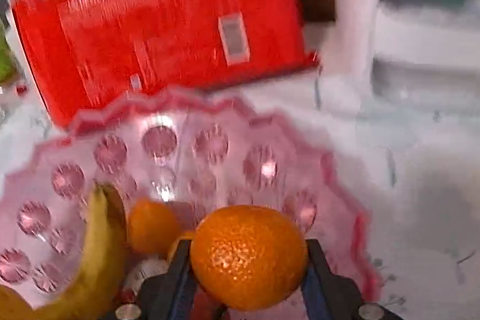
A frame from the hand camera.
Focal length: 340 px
| the orange at (x=248, y=257) - width | 37 millimetres |
| 3D dist the orange at (x=248, y=257) to the banana at (x=93, y=266) | 157 millimetres |
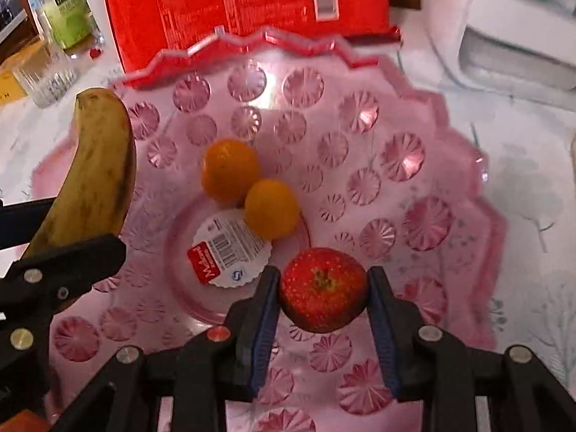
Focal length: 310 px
| the small red fruit at (x=323, y=289) - width | 31 millimetres |
| 3D dist the printed label at (x=229, y=249) to the small red fruit at (x=323, y=289) | 102 millimetres |
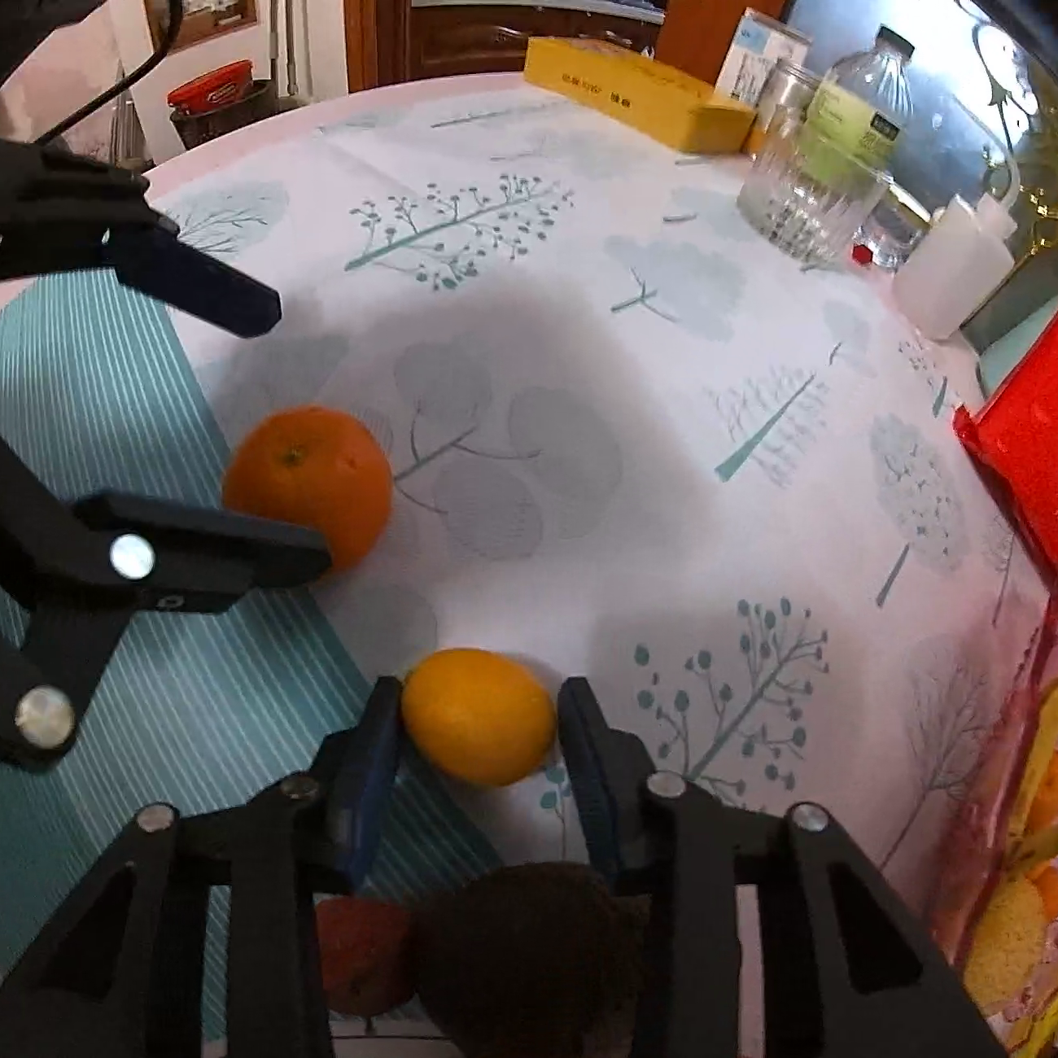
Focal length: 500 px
| the smaller yellow-orange citrus at (x=477, y=714) - width | 36 millimetres |
| 3D dist the reddish fruit at (x=362, y=948) to the smaller yellow-orange citrus at (x=477, y=714) | 63 millimetres |
